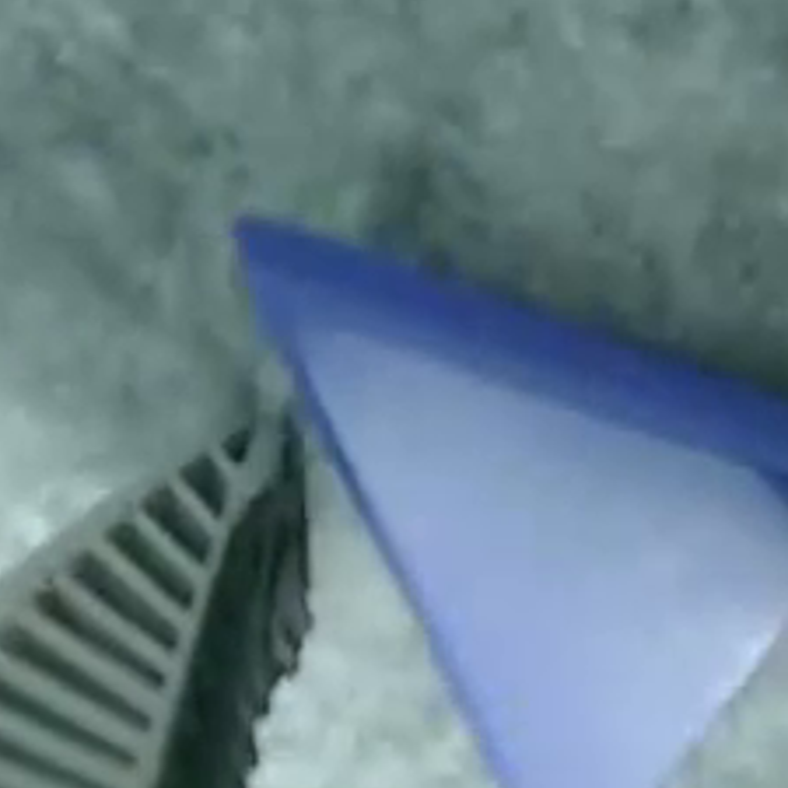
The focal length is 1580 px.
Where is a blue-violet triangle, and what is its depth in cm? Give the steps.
Location: (562, 541)
Endpoints: (389, 565), (742, 378)
Span in pixels = sqrt((742 - 389)^2 + (565 - 378)^2) = 399 px
Actual span ≈ 2.8 cm
Depth = focal length * actual span / span in pixels = 1580 * 2.8 / 399 = 11.1 cm
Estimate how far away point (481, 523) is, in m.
0.111
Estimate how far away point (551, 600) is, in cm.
11.3
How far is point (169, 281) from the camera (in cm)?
10.7
